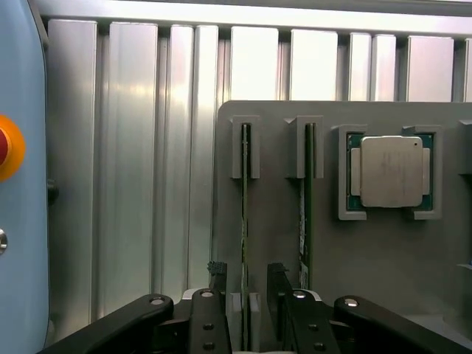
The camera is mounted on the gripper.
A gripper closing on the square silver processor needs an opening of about 3.9 cm.
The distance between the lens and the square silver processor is 17.3 cm.
